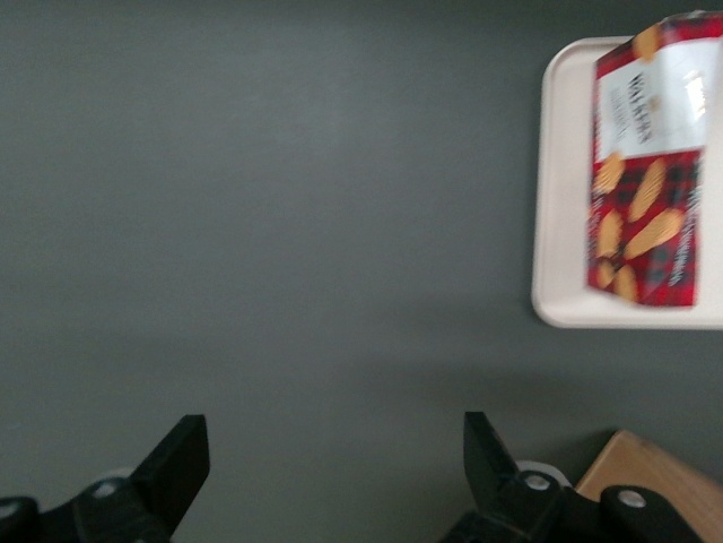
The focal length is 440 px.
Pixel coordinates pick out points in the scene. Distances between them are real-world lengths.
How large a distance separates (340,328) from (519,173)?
239mm

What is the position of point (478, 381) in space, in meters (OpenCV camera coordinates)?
(0.121, 0.111, 0.465)

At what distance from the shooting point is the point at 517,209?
43.3 cm

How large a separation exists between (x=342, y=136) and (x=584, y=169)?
23.7cm

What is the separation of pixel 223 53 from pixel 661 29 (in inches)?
14.65

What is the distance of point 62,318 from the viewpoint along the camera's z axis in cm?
49.3

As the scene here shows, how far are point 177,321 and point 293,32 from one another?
12.71 inches

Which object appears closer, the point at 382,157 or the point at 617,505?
the point at 617,505

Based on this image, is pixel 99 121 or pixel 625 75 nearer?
pixel 625 75

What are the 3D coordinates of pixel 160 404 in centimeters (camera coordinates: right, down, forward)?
(-23.4, 14.6, 50.1)

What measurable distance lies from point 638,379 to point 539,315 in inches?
4.91

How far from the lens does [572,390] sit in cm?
45.8

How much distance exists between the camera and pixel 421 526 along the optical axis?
1.635ft

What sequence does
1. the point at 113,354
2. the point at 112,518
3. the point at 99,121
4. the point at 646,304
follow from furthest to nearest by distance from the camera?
the point at 113,354, the point at 99,121, the point at 646,304, the point at 112,518

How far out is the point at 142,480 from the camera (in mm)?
112

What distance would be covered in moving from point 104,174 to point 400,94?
32.0 centimetres

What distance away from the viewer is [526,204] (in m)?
0.431

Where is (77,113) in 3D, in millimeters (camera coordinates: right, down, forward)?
(-299, -170, 453)

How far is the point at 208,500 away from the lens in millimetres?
517

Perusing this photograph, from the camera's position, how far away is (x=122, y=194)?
0.463 meters

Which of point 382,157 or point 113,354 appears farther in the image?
point 113,354

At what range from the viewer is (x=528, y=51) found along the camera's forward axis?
1.339 ft

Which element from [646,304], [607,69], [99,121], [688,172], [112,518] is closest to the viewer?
[112,518]
